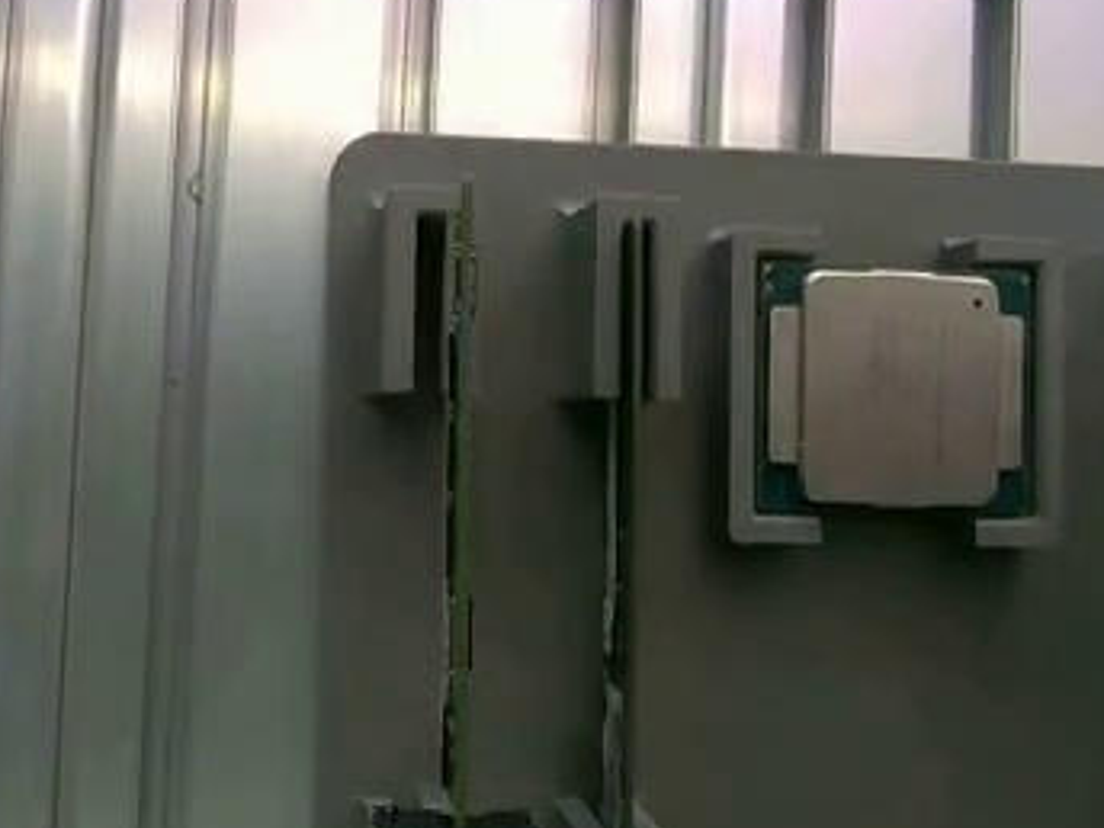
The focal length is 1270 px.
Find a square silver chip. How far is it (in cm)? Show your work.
Location: (900, 377)
Opposite edges: (901, 506), (906, 275)
Apparent size = √((906 − 901)² + (506 − 275)²) = 231 px
Real size ≈ 4.2 cm
Distance from the camera = focal length × real size / apparent size = 1270 × 4.2 / 231 = 23.1 cm
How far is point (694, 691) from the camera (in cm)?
23.7
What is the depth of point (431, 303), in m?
0.22
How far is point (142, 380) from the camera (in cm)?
24.1
